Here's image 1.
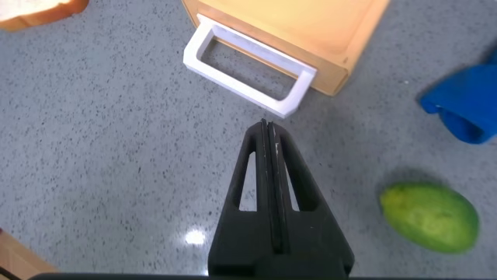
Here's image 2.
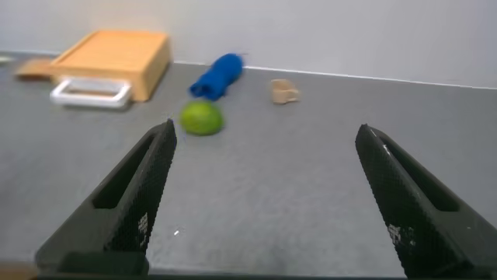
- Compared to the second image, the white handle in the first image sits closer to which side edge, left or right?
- right
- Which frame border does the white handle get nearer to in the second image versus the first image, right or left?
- left
